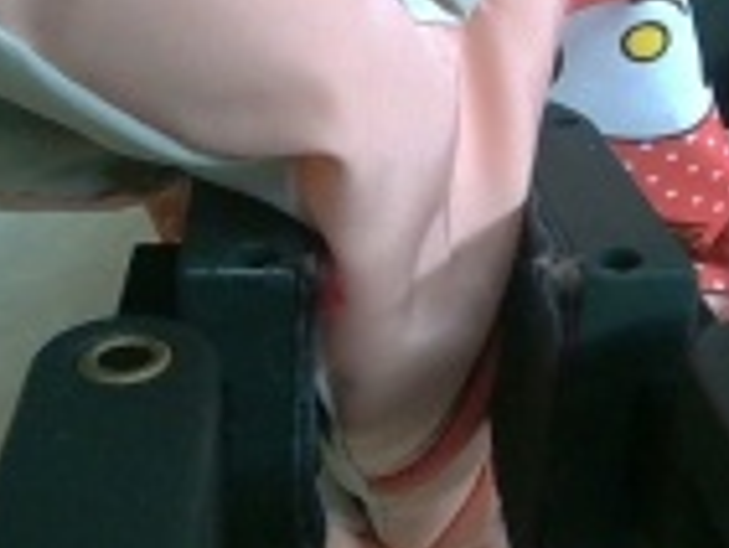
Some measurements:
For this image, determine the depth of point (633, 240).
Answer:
About 0.081 metres
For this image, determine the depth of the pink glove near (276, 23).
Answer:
About 0.074 metres
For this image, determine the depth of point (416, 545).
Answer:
About 0.102 metres
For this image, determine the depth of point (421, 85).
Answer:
About 0.082 metres
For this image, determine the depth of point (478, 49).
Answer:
About 0.086 metres
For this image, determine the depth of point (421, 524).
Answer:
About 0.100 metres
